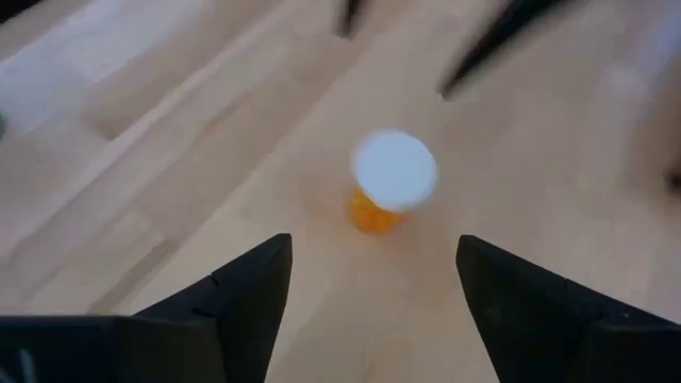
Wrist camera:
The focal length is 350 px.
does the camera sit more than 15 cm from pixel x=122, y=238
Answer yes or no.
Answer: Yes
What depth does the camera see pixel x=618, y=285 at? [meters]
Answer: 0.253 m
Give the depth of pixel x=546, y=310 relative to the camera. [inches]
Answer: 2.6 in
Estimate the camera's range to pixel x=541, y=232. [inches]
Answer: 10.3 in
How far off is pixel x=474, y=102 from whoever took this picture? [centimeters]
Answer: 30.2 cm
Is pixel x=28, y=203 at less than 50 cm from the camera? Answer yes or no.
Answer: Yes
